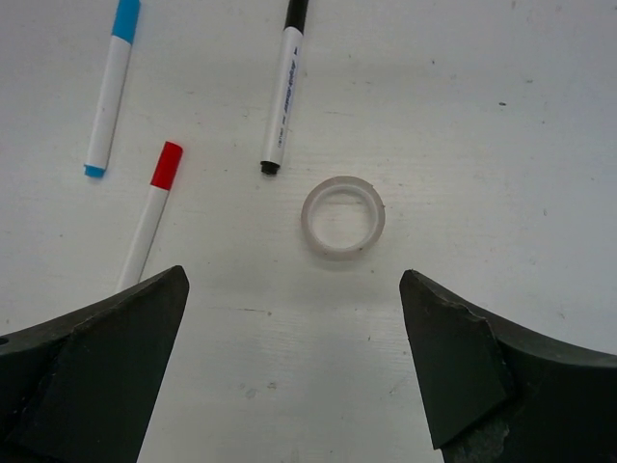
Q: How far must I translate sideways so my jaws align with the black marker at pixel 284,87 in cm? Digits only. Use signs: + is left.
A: +1.0
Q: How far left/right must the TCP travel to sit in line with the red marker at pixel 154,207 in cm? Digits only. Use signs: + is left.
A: +9.5
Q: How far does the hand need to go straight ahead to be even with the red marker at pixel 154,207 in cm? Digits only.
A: 8.9
